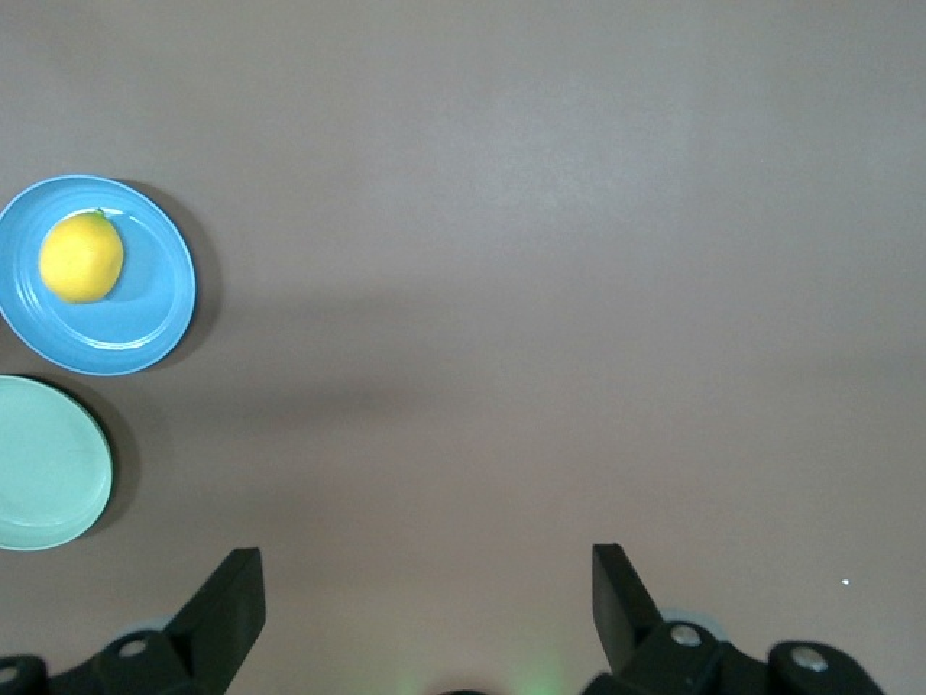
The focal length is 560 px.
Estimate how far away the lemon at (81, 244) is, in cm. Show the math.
Actual size ≈ 8.2 cm
Opposite edges: (81, 213), (81, 301)
Size in pixels = 301 − 213 = 88 px
Distance = focal length × actual size / size in pixels = 560 × 8.2 / 88 = 52.2 cm
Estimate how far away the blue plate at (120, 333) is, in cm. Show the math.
Actual size ≈ 19.7 cm
Opposite edges: (97, 177), (97, 374)
Size in pixels = 374 − 177 = 197 px
Distance = focal length × actual size / size in pixels = 560 × 19.7 / 197 = 56.0 cm
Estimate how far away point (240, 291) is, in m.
0.58
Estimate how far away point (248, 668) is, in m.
0.67
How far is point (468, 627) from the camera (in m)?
0.67
